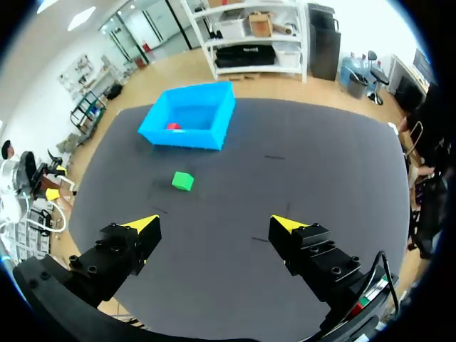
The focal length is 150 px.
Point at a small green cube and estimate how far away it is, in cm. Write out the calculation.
Position in the image: (182, 181)
Edge pixels: (173, 178), (192, 184)
Size in the image = sqrt((192 - 173)^2 + (184 - 178)^2) = 20 px
Actual size: about 4.2 cm
Distance = focal length * actual size / size in the image = 150 * 4.2 / 20 = 31.5 cm
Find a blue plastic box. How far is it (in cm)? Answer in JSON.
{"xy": [201, 108], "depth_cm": 42.2}
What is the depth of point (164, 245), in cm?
27.4
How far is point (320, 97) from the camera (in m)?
1.174
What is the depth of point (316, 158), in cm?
26.6
